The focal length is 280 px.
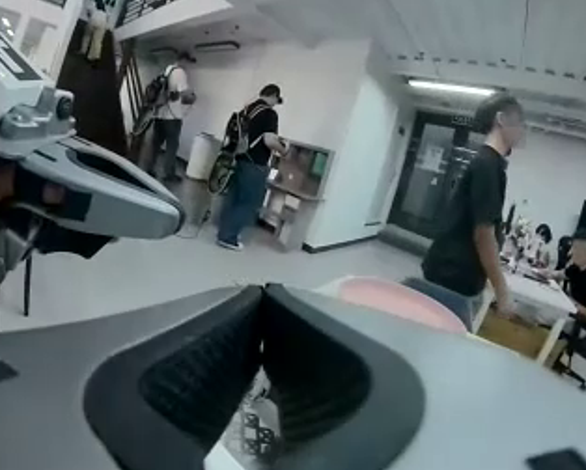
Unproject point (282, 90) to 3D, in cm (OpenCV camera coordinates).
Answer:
(-13.3, -208.9, 371.6)

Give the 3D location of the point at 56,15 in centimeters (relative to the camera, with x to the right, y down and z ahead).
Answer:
(-597.0, -500.5, 414.5)

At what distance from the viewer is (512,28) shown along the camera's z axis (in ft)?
6.146

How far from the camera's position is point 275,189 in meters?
3.717

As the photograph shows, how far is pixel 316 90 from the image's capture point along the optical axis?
3433mm

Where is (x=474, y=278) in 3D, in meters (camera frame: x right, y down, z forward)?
(0.814, 0.234, 1.206)

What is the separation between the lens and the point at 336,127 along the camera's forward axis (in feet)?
10.956

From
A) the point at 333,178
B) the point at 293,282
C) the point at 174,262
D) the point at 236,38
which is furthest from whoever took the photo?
the point at 236,38

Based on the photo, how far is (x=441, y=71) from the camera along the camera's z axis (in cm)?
314.5

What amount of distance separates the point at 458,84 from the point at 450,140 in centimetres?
223.7

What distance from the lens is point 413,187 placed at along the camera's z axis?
17.615 feet

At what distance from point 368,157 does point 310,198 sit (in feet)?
4.195

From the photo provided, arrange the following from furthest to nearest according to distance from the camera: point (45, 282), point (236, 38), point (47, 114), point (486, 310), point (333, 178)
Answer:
1. point (236, 38)
2. point (333, 178)
3. point (486, 310)
4. point (45, 282)
5. point (47, 114)

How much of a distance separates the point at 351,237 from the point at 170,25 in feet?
15.050

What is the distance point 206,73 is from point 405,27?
3.794 metres

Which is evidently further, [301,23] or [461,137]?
[461,137]

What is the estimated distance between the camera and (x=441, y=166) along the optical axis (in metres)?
5.000

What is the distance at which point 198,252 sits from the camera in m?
2.792

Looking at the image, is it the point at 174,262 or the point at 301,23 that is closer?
the point at 174,262

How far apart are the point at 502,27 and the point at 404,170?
357.4cm

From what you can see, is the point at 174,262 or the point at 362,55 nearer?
the point at 174,262

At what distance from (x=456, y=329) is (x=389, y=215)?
5485 mm

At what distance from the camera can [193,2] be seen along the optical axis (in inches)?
116.12
